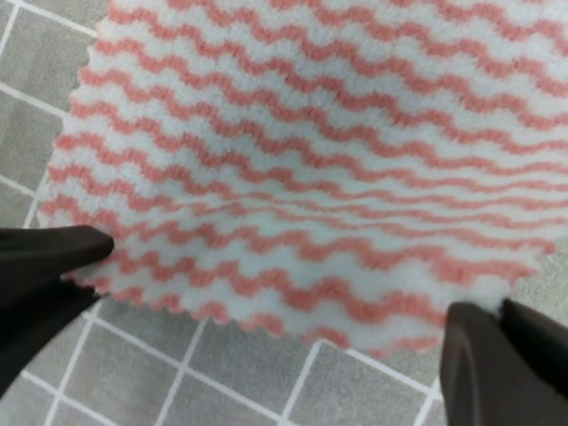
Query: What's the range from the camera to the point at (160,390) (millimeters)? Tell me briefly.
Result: Close to 235 millimeters.
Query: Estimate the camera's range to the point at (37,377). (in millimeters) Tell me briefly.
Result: About 247 millimeters from the camera.
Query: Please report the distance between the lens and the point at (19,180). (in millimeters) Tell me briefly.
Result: 249 millimeters.
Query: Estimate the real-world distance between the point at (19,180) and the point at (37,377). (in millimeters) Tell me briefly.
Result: Somewhere around 90 millimeters.
